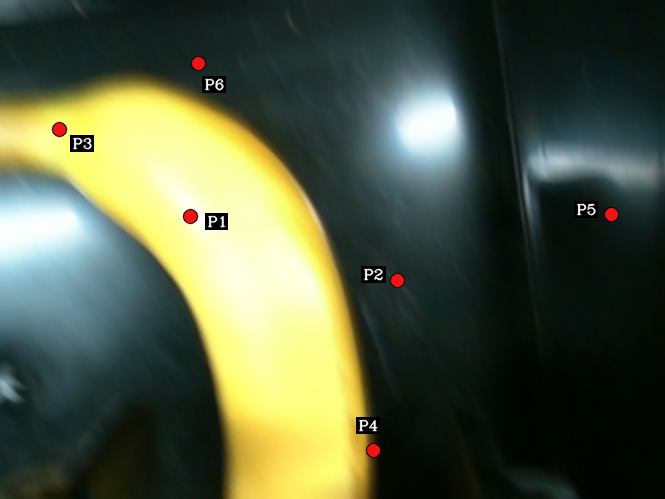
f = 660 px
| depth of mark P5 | 0.142 metres |
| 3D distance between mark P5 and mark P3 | 0.124 metres |
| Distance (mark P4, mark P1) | 0.088 metres |
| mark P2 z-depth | 0.184 metres |
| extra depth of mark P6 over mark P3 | 0.032 metres |
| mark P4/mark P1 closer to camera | Mark P1 |
